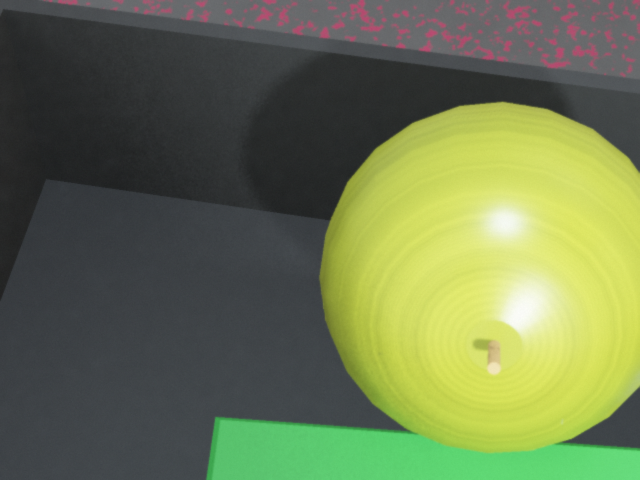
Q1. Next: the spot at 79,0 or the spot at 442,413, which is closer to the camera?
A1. The spot at 442,413.

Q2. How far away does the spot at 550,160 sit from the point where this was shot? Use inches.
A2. 11.4 inches.

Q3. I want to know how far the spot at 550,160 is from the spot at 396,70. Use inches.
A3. 3.6 inches.

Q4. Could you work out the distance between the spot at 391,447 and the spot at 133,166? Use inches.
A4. 5.7 inches.

